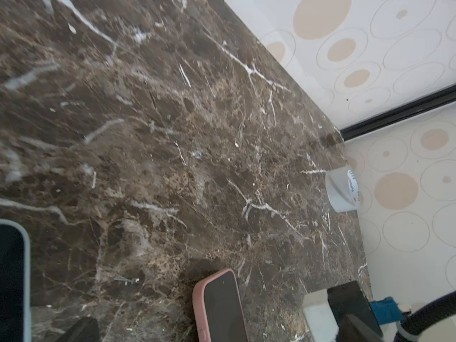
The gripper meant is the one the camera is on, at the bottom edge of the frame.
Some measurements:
Give me the fingertip distance to the pink phone case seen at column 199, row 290. Use m.
Answer: 0.115 meters
